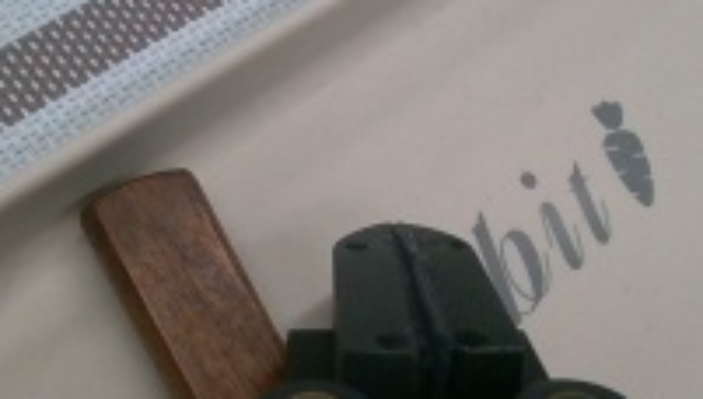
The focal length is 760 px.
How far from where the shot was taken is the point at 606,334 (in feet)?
0.400

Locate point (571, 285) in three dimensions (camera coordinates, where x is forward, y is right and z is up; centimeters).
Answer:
(12.4, 3.6, -1.4)

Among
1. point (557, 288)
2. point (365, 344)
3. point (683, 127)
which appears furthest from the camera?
point (683, 127)

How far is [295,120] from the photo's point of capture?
4.71 inches

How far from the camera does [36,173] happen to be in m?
0.093

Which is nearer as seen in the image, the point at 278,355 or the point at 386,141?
the point at 278,355

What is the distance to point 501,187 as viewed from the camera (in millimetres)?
127

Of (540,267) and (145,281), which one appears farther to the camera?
(540,267)

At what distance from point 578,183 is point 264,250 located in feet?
0.186

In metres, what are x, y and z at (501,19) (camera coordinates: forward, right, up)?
(0.141, 0.027, 0.032)

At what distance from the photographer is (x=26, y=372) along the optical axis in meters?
0.094

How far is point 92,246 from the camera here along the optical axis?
9.7 centimetres

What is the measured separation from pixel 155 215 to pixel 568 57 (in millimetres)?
83

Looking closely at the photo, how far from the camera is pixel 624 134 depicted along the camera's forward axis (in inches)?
5.47

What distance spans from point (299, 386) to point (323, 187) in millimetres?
49

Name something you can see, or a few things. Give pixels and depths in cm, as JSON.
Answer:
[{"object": "handle", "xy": [173, 281], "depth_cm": 9.4}]

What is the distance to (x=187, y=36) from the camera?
12.4cm
